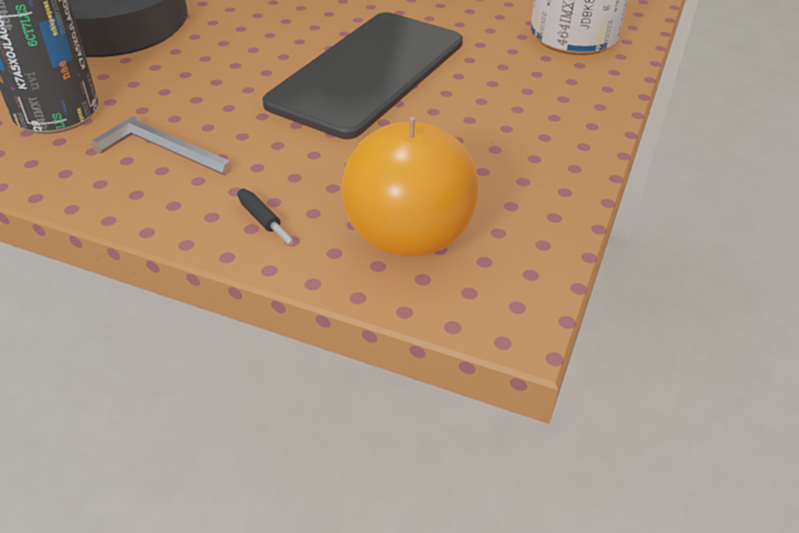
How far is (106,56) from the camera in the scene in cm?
55.0

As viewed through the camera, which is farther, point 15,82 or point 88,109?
point 88,109

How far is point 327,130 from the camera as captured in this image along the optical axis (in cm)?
48.2

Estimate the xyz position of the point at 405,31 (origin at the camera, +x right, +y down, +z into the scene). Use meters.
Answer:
(0.005, -0.173, 0.570)

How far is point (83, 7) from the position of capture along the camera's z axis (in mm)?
530

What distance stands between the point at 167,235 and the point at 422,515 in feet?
2.336

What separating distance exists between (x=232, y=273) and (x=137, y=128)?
0.140m

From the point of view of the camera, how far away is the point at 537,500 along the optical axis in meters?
1.037

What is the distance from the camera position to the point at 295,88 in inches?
20.03

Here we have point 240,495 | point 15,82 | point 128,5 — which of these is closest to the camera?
point 15,82

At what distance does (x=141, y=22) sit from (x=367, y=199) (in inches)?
10.96

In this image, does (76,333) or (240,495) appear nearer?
(240,495)

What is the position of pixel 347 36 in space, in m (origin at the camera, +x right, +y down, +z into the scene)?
(-0.038, -0.167, 0.563)

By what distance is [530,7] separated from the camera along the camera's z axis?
621 millimetres

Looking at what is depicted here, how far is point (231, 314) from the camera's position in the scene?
0.406 meters

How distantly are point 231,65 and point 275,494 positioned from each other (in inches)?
26.19

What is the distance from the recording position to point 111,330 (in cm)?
124.4
